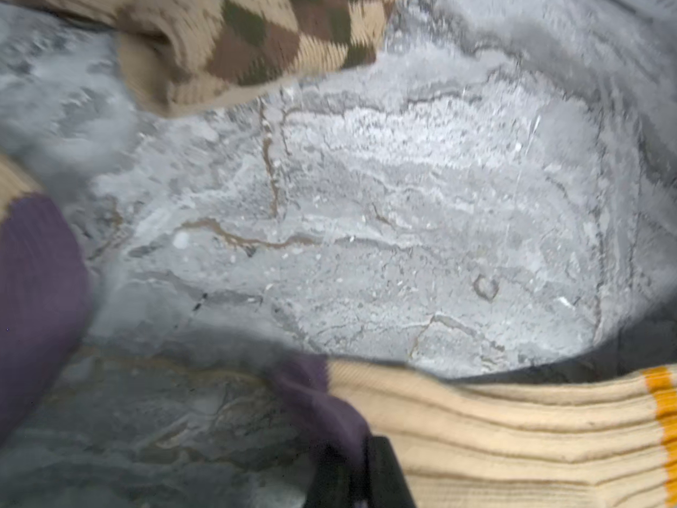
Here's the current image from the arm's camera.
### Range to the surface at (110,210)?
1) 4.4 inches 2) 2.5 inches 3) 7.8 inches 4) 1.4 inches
1

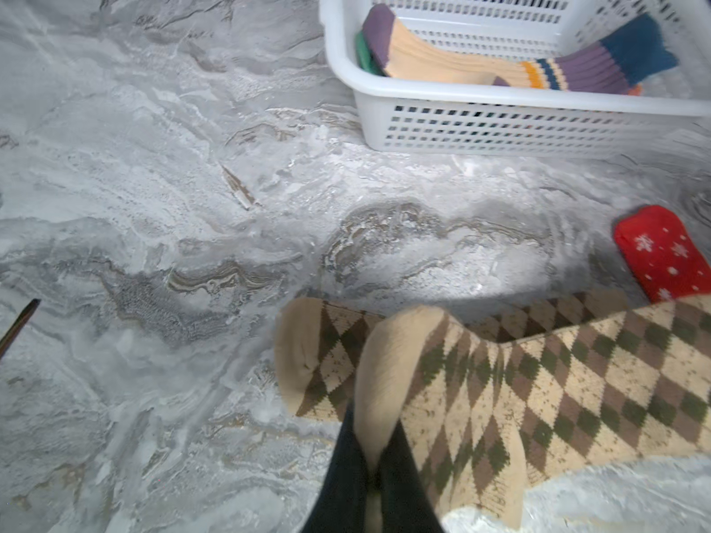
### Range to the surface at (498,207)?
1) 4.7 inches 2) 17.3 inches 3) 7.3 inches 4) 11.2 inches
4

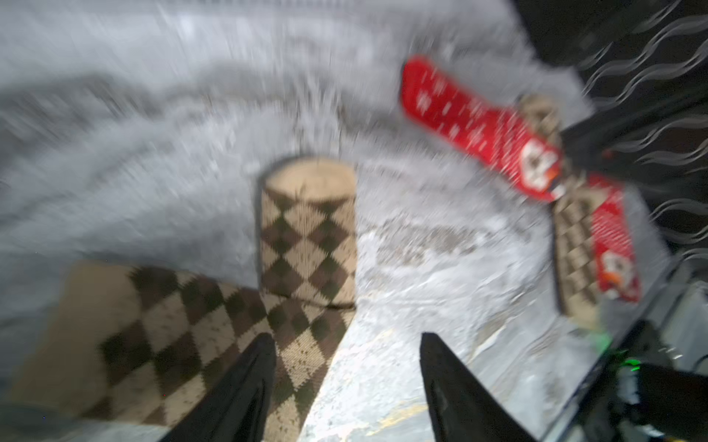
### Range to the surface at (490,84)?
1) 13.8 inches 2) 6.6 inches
1

